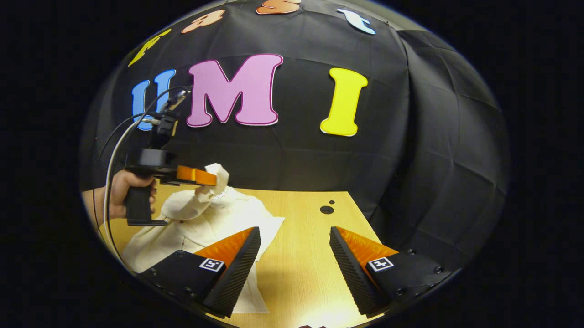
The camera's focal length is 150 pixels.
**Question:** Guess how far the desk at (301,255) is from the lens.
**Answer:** About 32.0 centimetres

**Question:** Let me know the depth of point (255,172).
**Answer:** About 59.1 centimetres

